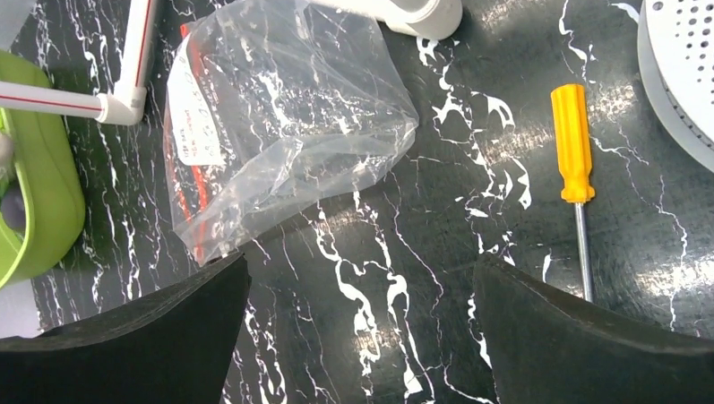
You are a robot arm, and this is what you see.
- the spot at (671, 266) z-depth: 8.2 in
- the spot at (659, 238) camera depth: 8.3 in
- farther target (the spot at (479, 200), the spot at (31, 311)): The spot at (31, 311)
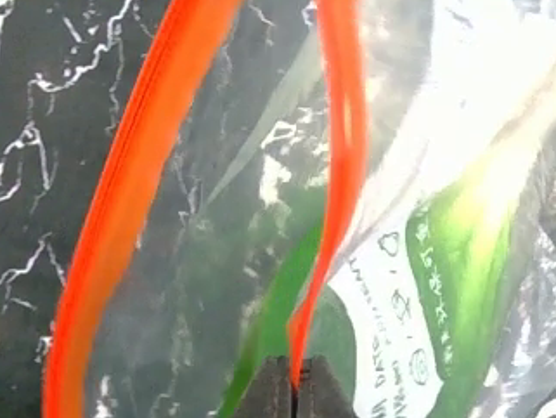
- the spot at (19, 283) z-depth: 17.9 in
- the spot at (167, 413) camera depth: 17.2 in
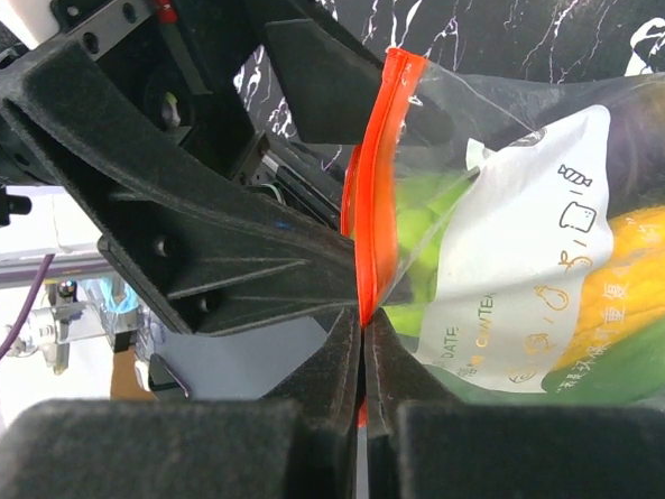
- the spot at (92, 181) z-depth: 5.4 in
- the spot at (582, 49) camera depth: 11.8 in
